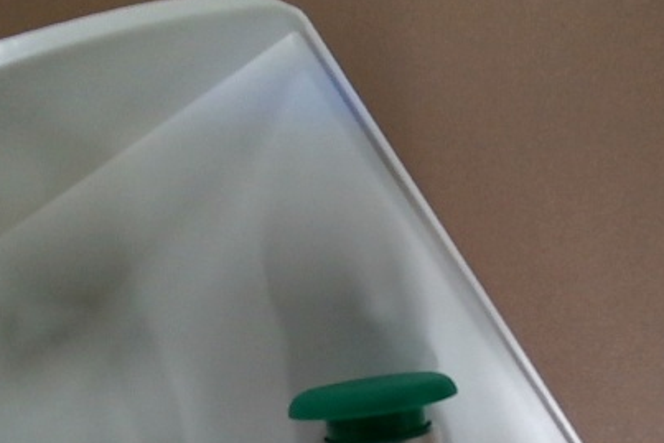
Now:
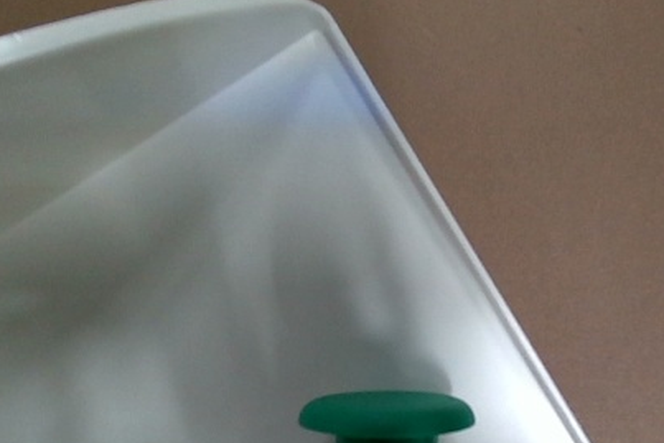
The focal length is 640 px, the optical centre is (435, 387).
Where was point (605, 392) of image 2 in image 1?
[598, 381]
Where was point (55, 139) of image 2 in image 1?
[45, 144]
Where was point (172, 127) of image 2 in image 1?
[160, 130]
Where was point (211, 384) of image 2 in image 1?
[205, 379]
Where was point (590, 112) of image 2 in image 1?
[575, 105]
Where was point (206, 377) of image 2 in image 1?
[200, 373]
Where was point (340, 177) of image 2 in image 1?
[324, 173]
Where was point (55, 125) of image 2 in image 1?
[45, 131]
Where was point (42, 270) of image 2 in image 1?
[38, 273]
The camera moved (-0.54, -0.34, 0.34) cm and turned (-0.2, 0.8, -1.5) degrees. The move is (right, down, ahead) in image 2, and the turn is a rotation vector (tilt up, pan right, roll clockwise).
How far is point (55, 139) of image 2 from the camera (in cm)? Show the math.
Match in image 1: (45, 144)
Lens distortion: small
Without the rotation = (45, 144) rotated by (0.2, -0.8, 1.5) degrees = (39, 129)
Shift in x = 39 - 55 = -16 px
Pixels from centre = 39 - 435 = -396 px
Depth = (focal length * move right - pixels from centre * move ahead) / shift = (640 * (-0.54) - (-396) * 0.34) / (-16) = (-345.6 - (-134.64)) / (-16) = -210.96 / (-16) = 13.2 cm
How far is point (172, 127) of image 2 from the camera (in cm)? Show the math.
Match in image 1: (160, 130)
Lens distortion: small
Without the rotation = (160, 130) rotated by (0.2, -0.8, 1.5) degrees = (156, 119)
Shift in x = 156 - 172 = -16 px
Pixels from centre = 156 - 435 = -279 px
Depth = (focal length * move right - pixels from centre * move ahead) / shift = (640 * (-0.54) - (-279) * 0.34) / (-16) = (-345.6 - (-94.86)) / (-16) = -250.74 / (-16) = 15.7 cm
